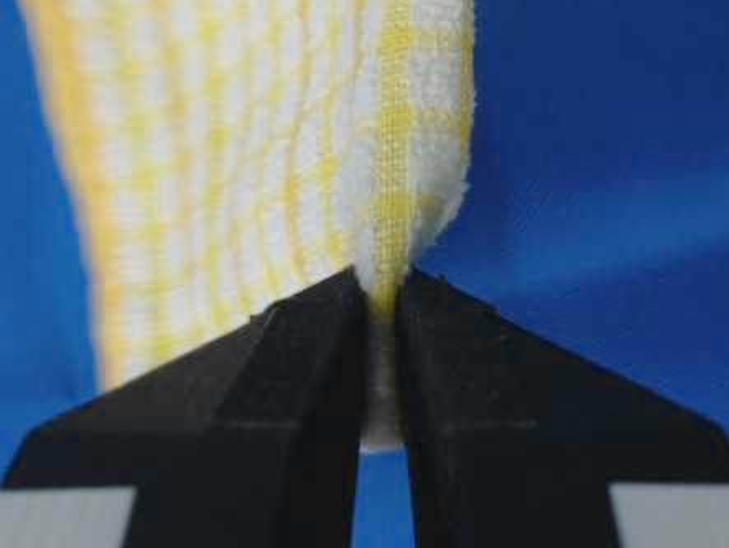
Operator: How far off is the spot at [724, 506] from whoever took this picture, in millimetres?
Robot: 79 mm, roughly.
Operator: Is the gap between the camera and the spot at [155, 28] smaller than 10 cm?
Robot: no
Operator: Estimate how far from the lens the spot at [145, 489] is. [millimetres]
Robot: 79 mm.
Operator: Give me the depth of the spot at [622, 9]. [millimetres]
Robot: Roughly 249 mm.
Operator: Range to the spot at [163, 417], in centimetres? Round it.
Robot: The camera is 9 cm from the spot at [163, 417].
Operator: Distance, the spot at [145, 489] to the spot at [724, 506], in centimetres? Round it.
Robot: About 4 cm.
